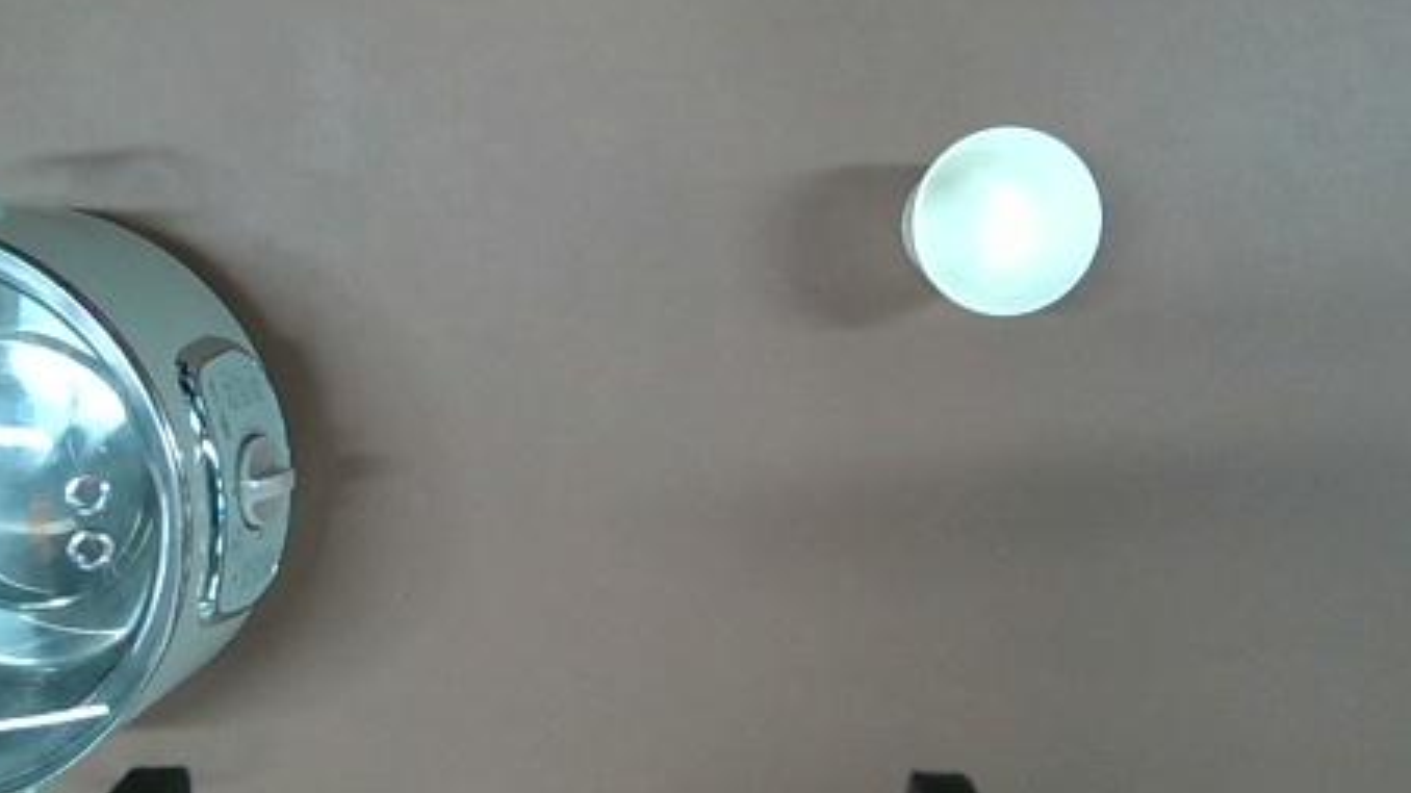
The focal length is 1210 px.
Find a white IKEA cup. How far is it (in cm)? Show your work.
Position in the image: (1000, 226)
Edge pixels: (939, 290), (1076, 153)
Size in the image = sqrt((1076 - 939)^2 + (290 - 153)^2) = 194 px
Real size ≈ 7.9 cm
Depth = focal length * real size / size in the image = 1210 * 7.9 / 194 = 49.3 cm
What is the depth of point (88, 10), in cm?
58.6
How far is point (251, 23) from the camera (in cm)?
58.3
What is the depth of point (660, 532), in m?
0.604
